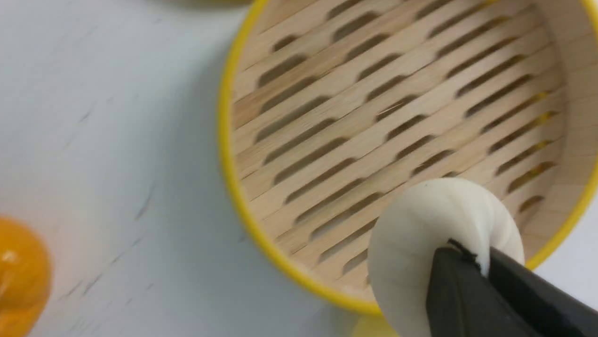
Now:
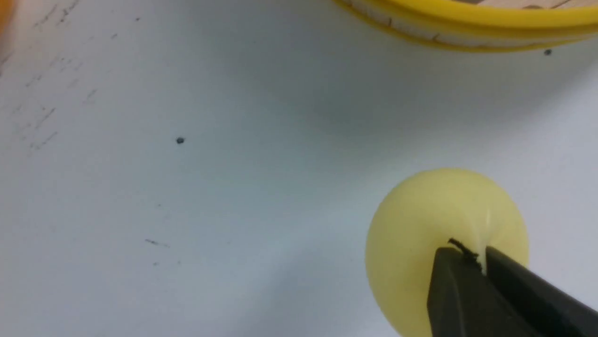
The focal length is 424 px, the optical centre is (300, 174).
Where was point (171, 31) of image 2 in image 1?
[178, 295]
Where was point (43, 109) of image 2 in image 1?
out of view
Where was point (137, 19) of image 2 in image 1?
[150, 288]
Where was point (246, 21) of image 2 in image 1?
[237, 284]
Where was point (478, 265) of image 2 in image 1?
on the gripper
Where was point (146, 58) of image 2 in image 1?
[157, 317]
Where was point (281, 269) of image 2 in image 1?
out of view
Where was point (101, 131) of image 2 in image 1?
out of view
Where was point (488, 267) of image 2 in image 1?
on the gripper
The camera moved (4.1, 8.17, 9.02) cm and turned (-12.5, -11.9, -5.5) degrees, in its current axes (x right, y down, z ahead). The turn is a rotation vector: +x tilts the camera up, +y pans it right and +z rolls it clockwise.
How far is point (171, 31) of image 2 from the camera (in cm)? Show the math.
In image 1: (178, 295)
Lens distortion: small
With the camera's turn undone = (178, 295) rotated by (12.5, 11.9, 5.5) degrees = (266, 189)
Shift in y = 189 - 31 = 158 px
Pixels from centre = 189 - 174 = 15 px
Depth = (focal length × move down - pixels from centre × move ahead) / shift = (424 × 8.17 - 15 × 9.02) / 158 = (3464.08 - 135.3) / 158 = 3328.78 / 158 = 21.1 cm
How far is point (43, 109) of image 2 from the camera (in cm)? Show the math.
In image 1: out of view, so can't triangulate
Depth ≈ 23.4 cm
